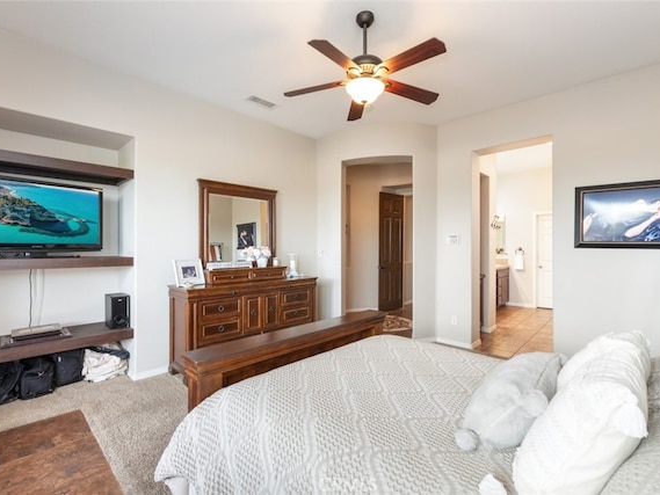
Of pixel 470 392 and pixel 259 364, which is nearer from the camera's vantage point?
pixel 470 392

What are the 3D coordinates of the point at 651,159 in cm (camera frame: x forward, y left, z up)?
(296, -294, 81)

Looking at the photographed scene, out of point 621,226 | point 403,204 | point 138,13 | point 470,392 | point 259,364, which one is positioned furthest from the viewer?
point 403,204

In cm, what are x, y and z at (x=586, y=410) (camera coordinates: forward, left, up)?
(75, -60, -38)

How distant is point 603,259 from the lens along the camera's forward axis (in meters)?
3.21

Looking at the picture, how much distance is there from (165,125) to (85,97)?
69 cm

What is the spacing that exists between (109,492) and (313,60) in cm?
336

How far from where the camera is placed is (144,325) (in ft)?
10.4

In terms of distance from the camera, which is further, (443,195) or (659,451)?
(443,195)

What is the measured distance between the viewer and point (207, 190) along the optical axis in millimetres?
3573

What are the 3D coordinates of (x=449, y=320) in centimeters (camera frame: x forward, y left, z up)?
(434, -162, -100)

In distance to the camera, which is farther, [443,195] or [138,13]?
[443,195]

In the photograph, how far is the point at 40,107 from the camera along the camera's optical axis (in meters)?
2.61

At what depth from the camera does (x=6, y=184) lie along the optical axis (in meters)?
2.60

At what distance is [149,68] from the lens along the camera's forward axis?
2959 millimetres

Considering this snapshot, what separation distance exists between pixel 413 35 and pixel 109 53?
8.51 ft

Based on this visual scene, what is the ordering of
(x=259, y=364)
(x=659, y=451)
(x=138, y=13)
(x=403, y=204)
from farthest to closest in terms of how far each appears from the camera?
(x=403, y=204) → (x=138, y=13) → (x=259, y=364) → (x=659, y=451)

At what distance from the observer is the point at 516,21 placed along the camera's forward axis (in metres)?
2.35

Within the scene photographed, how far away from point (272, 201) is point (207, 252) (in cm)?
111

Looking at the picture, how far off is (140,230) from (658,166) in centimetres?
493

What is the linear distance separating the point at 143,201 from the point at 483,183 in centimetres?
485

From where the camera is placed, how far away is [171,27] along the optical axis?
7.85 feet

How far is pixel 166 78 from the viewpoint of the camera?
312 cm
